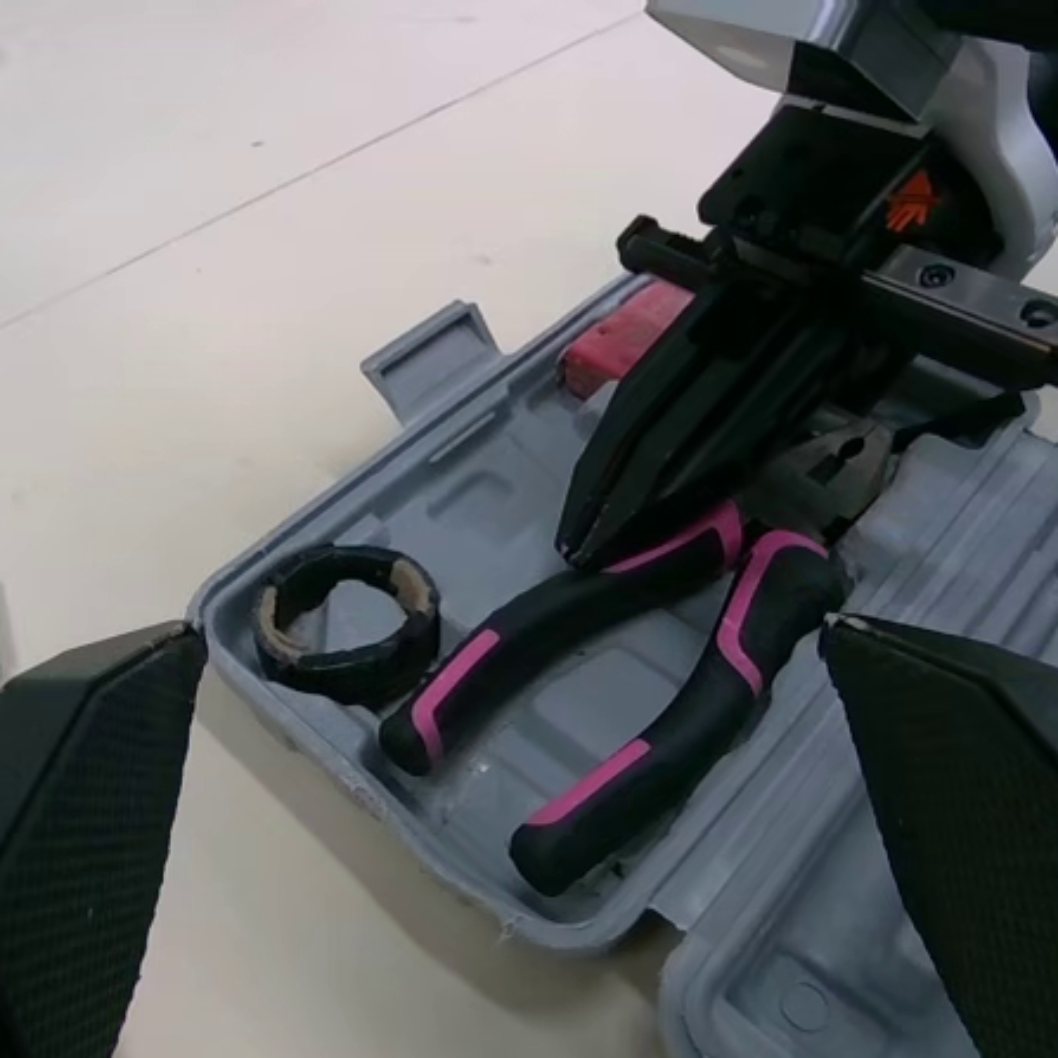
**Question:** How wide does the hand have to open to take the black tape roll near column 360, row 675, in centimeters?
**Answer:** 4.2 cm

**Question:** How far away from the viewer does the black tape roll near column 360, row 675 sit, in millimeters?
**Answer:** Somewhere near 203 mm.

